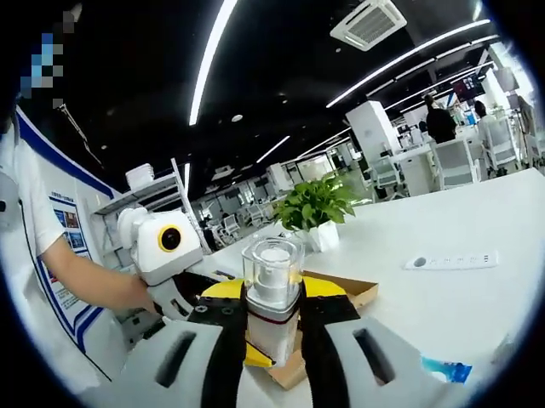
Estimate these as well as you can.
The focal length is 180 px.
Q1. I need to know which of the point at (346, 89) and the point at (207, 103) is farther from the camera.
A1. Of the pair the point at (346, 89) and the point at (207, 103), the one farther out is the point at (346, 89).

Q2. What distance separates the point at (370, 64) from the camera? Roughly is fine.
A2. The depth of the point at (370, 64) is 2.5 metres.

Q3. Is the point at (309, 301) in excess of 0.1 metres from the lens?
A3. nope

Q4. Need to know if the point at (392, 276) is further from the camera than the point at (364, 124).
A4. nope

